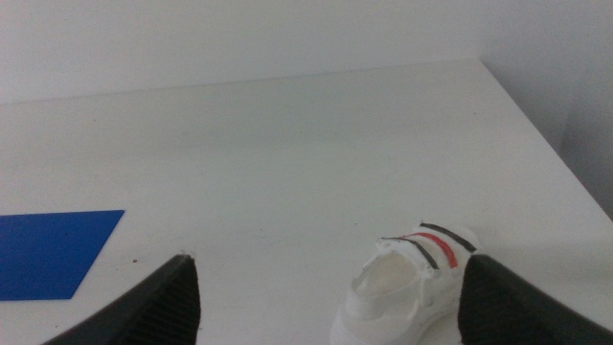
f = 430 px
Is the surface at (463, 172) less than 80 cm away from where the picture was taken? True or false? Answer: true
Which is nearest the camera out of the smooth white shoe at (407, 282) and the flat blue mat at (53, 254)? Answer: smooth white shoe
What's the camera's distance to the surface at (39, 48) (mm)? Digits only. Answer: 609
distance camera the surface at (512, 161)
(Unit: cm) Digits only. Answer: 39.9
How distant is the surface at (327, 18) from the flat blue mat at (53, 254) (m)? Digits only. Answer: 0.424
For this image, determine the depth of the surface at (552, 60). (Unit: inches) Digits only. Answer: 23.7
